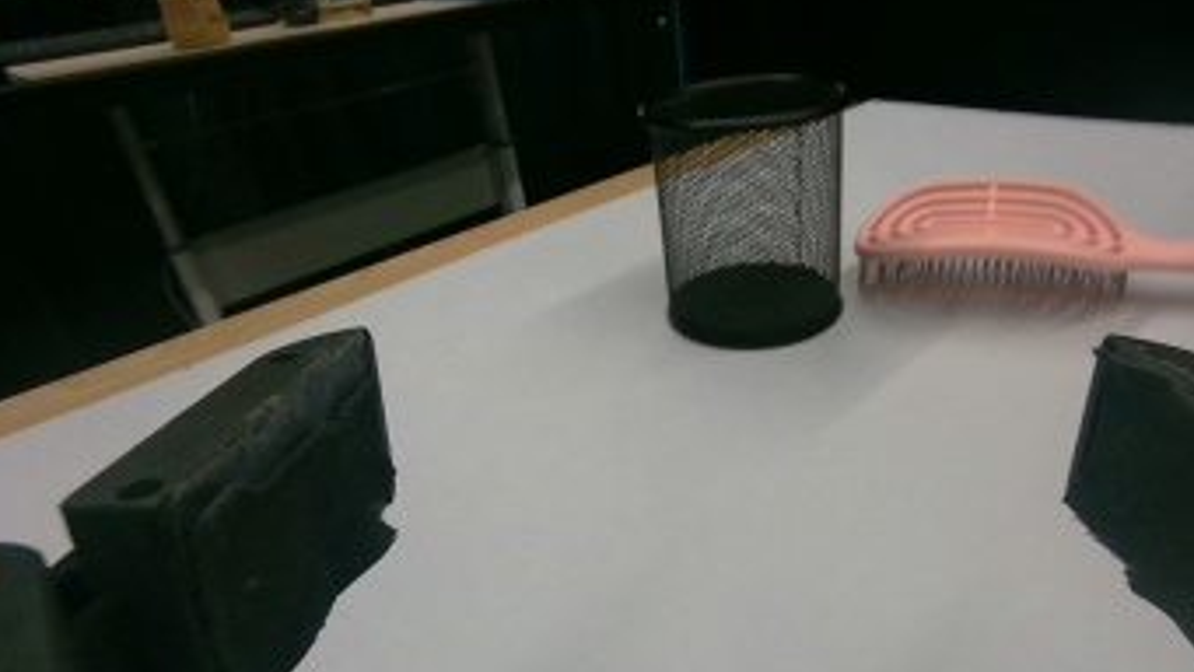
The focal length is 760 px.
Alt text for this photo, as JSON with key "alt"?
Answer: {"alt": "A black mesh holder and a pink hairbrush on a white tabletop, seen between dark gripper fingers"}
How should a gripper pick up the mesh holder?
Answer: Gently, by its sides
Does the cup located at (747, 215) measure less than 40 mm from side to side? (Y/N)
Answer: N
How far into the scene is the cup located at (747, 215), counting from the camera in mm? A rough figure will do. Reply in plain English.
Answer: Roughly 303 mm from the viewpoint.
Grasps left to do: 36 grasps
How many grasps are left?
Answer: 36 grasps
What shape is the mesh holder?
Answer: Roughly cylindrical
